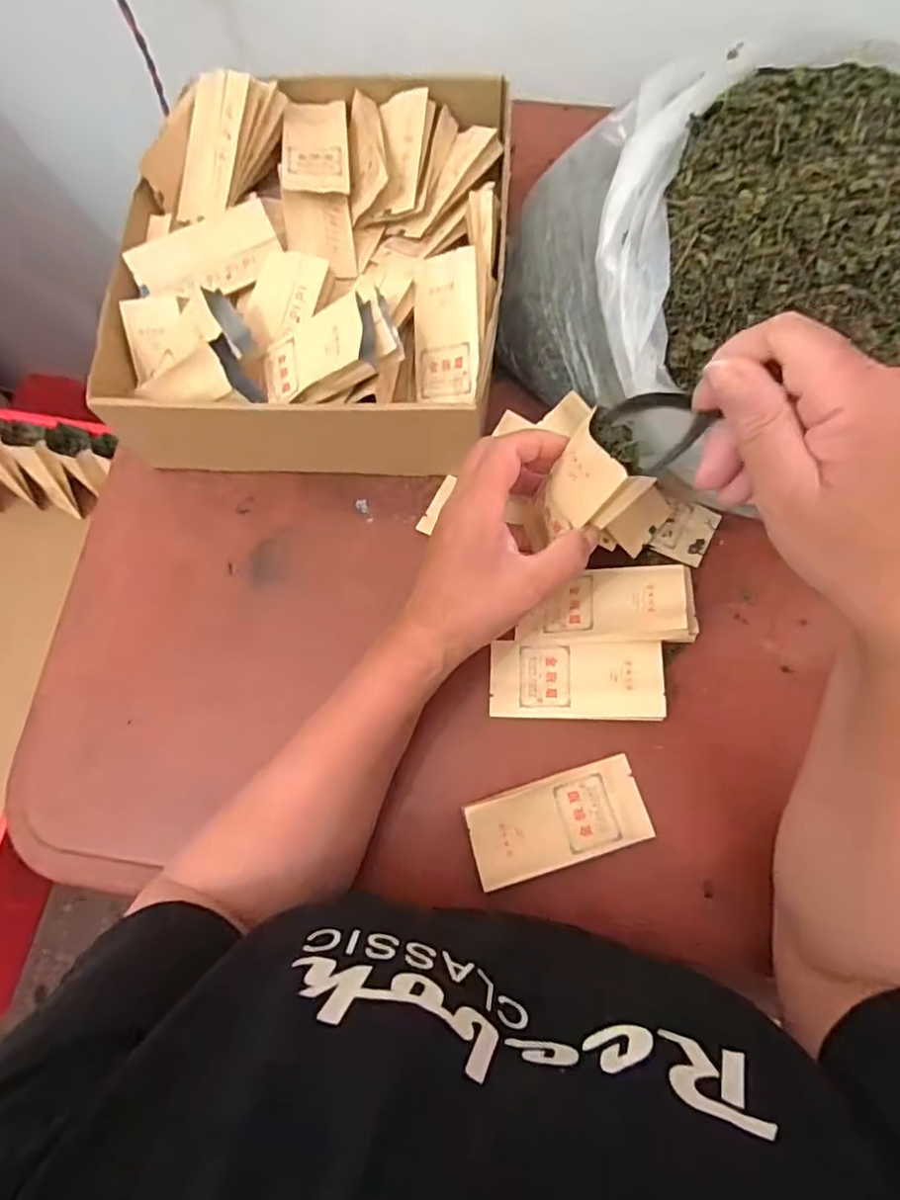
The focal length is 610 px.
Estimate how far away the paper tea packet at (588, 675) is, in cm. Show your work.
Edge pixels: (490, 678), (665, 682)
Physical size ≈ 11.5 cm
Size in pixels = sqrt((665 - 490)^2 + (682 - 678)^2) = 175 px
Distance from the camera = focal length * physical size / size in pixels = 610 * 11.5 / 175 = 40.1 cm
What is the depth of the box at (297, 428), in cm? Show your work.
Edge pixels: (111, 275), (504, 275)
Physical size ≈ 30.9 cm
Size in pixels = 504 - 111 = 393 px
Distance from the camera = focal length * physical size / size in pixels = 610 * 30.9 / 393 = 48.0 cm
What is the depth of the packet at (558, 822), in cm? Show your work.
Edge pixels: (472, 851), (640, 794)
Physical size ≈ 10.8 cm
Size in pixels = sqrt((640 - 472)^2 + (851 - 794)^2) = 177 px
Distance from the camera = focal length * physical size / size in pixels = 610 * 10.8 / 177 = 37.2 cm
